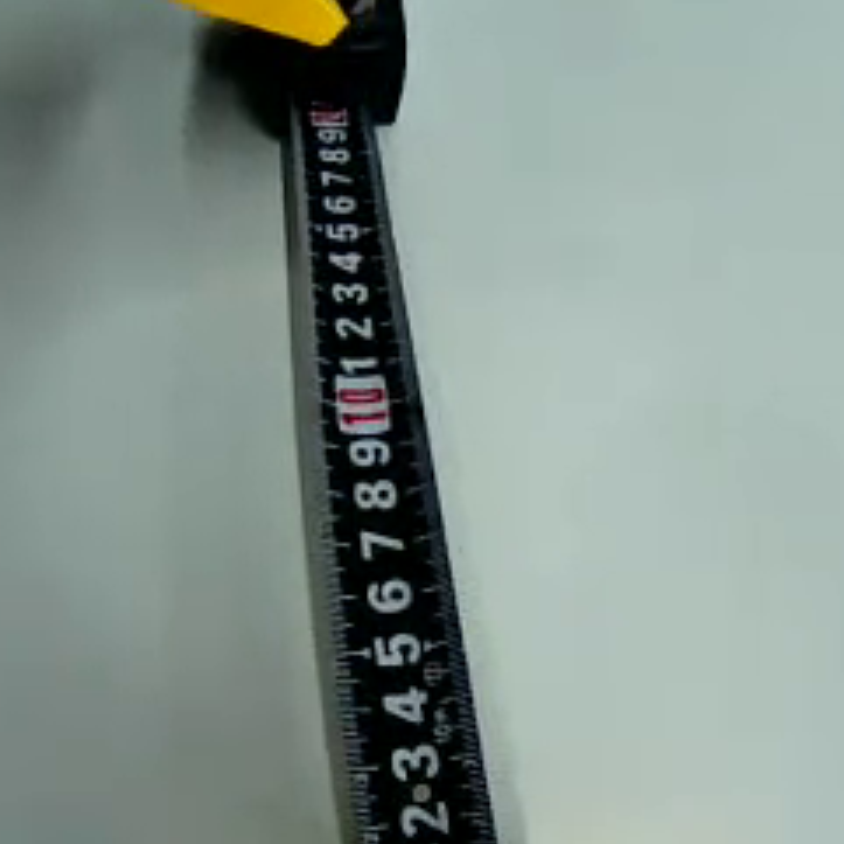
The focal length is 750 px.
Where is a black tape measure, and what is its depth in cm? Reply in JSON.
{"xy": [404, 716], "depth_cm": 12.2}
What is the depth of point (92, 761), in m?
0.135
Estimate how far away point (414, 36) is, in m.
0.211
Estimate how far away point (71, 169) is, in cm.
19.2
